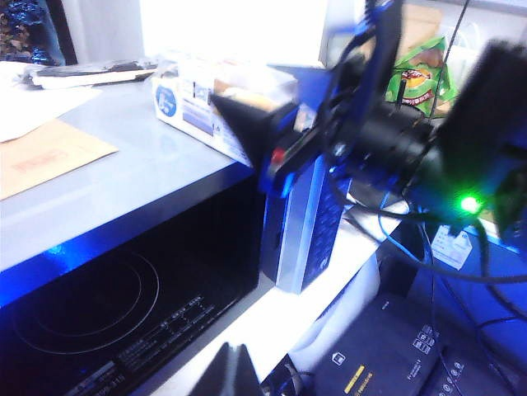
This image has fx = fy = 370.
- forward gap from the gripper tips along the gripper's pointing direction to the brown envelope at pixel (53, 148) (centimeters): 21
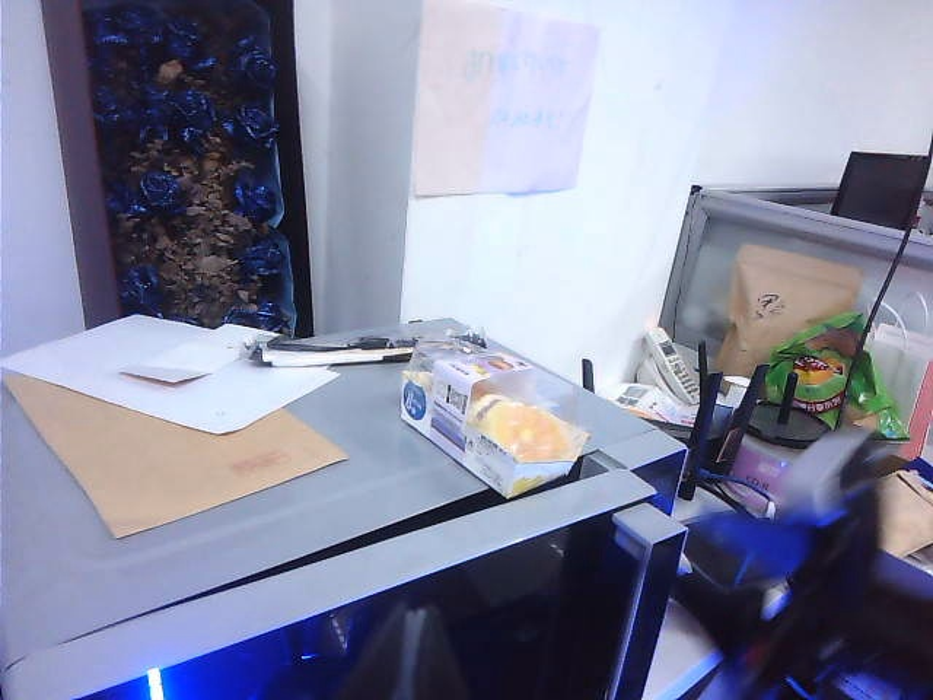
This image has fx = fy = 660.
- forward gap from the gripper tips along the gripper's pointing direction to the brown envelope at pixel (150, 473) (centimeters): 24
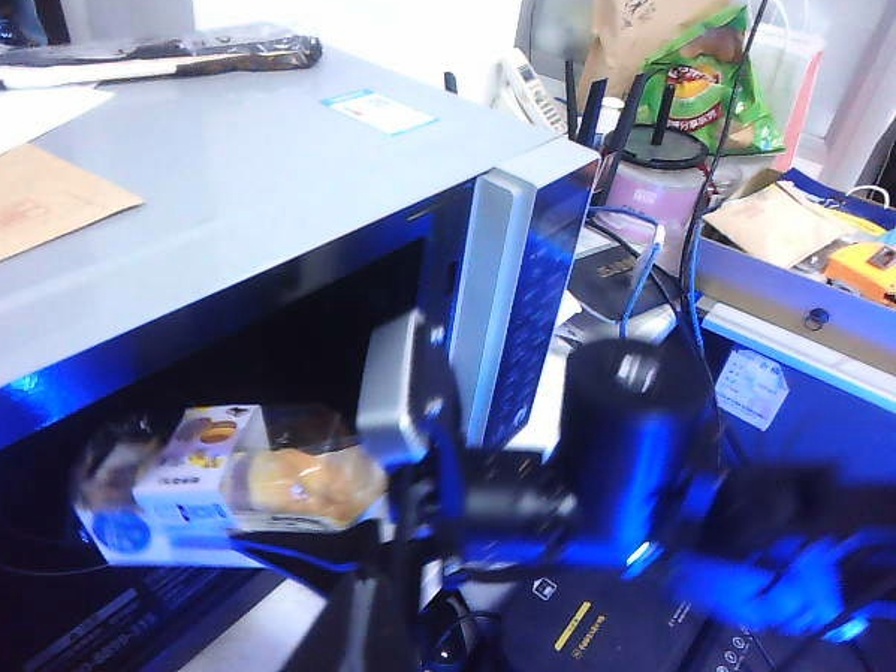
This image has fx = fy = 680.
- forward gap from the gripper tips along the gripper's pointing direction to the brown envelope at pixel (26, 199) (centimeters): 21
